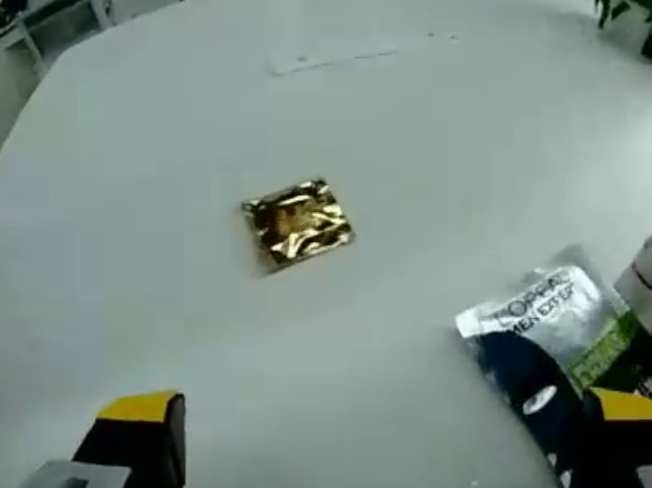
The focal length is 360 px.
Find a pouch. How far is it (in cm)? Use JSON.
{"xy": [577, 361], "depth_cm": 17.5}
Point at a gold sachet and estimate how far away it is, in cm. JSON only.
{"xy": [296, 223], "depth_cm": 22.9}
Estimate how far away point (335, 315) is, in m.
0.19
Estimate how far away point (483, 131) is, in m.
0.31
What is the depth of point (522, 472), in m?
0.14
